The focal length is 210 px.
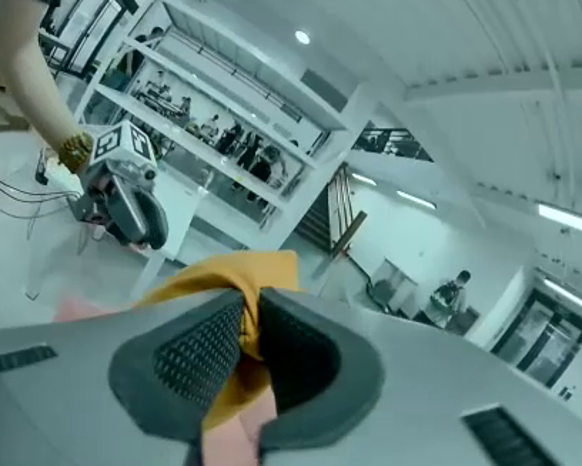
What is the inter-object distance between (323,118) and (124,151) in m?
1.925

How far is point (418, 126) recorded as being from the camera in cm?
242.4

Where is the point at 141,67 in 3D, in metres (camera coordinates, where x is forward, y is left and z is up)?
(1.369, 1.437, 1.563)

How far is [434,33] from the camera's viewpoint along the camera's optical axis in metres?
1.188

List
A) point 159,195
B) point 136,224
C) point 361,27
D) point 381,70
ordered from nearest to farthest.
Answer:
1. point 136,224
2. point 159,195
3. point 361,27
4. point 381,70

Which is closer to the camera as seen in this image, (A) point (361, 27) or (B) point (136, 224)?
(B) point (136, 224)

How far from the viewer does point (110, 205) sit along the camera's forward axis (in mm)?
226

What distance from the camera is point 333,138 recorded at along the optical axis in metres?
2.084

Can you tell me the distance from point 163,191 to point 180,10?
1.470 m

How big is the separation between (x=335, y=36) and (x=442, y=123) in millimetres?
1767

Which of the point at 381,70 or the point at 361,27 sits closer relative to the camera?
the point at 361,27

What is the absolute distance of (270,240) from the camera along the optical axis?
94.55 inches

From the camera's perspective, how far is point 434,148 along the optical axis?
2633 mm

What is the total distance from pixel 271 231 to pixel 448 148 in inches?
109.57

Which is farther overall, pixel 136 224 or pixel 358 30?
pixel 358 30

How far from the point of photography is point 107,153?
22.5 cm

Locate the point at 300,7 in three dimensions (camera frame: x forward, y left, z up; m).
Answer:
(1.490, -0.201, 2.298)

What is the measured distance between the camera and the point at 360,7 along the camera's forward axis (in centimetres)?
131.2

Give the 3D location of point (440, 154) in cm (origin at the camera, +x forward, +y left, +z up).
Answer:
(269.5, -217.1, 99.9)

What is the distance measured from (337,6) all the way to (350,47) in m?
0.477

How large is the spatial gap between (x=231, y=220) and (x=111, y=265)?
110.3cm

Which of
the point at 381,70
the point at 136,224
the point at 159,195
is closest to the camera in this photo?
the point at 136,224

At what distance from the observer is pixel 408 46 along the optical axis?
150.2cm
